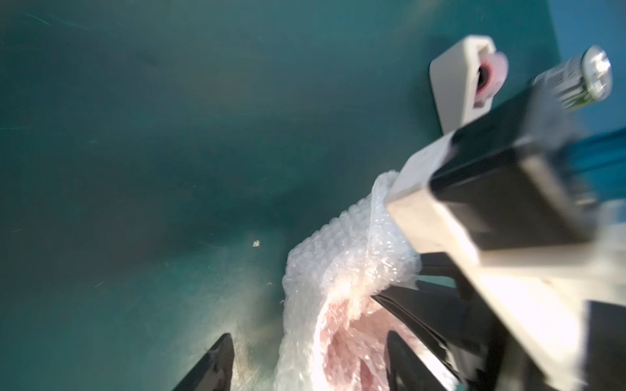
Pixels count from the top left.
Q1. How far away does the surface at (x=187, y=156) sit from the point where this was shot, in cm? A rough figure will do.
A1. Approximately 19 cm.

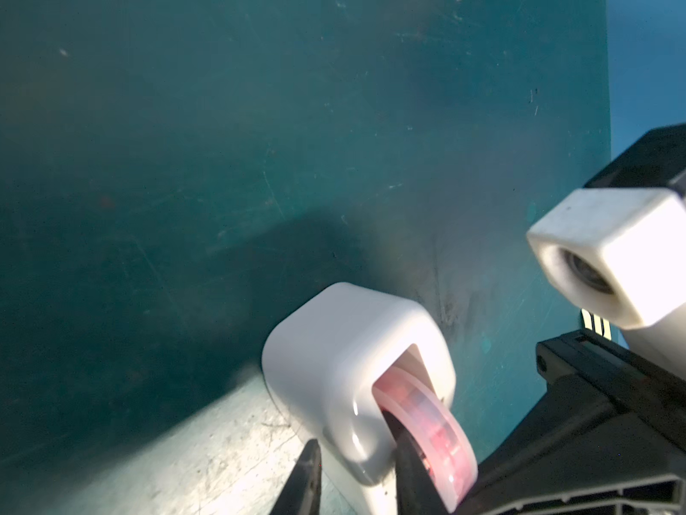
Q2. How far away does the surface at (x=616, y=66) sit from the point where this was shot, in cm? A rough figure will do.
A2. Approximately 31 cm.

